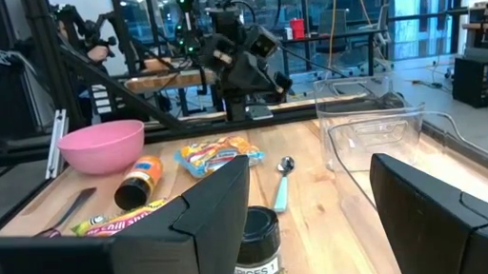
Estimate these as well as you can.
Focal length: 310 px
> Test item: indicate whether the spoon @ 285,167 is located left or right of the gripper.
Left.
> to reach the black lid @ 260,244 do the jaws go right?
No.
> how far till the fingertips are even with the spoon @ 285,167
0.382 metres.
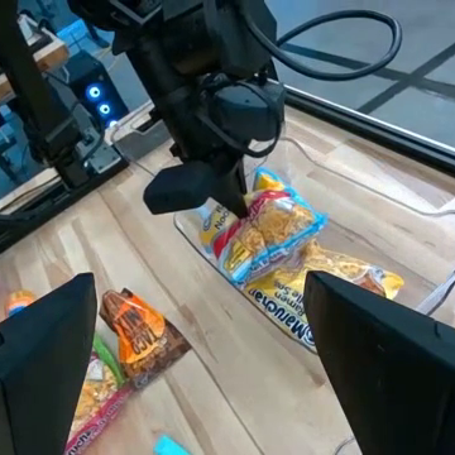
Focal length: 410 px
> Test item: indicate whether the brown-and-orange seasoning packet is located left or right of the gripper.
Left.
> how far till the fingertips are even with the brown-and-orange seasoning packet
0.302 metres.
